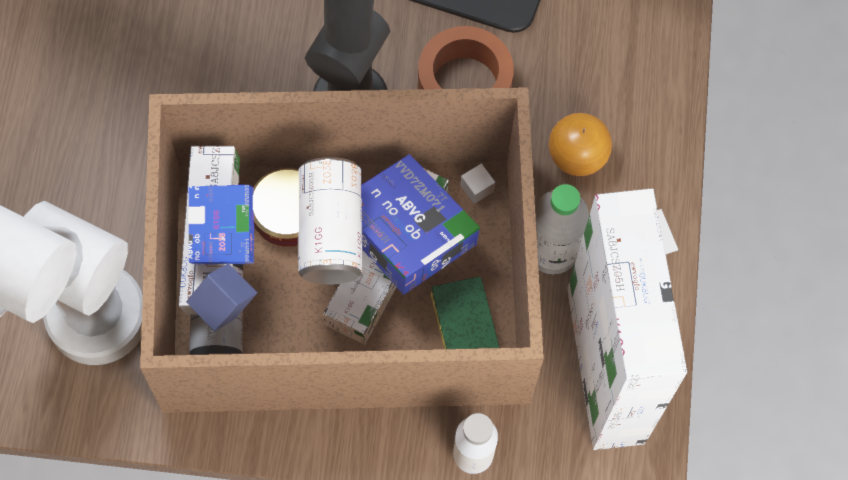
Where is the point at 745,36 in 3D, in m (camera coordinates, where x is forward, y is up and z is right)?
(2.841, 0.348, 0.549)

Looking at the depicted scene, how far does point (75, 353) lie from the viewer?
179.2cm

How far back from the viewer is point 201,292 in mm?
1701

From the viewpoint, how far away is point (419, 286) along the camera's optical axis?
185.8 cm

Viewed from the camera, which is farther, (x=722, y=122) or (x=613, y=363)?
(x=722, y=122)

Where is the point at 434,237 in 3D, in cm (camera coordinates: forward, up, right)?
(177.7, 0.3, 1.1)

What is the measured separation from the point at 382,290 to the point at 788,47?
1278mm

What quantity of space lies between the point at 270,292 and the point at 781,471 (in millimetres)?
1064

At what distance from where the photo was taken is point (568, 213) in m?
1.736

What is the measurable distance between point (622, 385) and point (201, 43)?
0.705 metres

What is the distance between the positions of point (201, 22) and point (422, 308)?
0.443m

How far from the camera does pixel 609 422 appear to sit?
1.689 m

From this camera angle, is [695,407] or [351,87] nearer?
[351,87]

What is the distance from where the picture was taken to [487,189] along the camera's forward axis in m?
1.880

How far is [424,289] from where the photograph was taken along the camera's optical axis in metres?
1.857

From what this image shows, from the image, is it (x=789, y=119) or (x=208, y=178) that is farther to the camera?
(x=789, y=119)

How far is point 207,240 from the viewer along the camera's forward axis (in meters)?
1.736
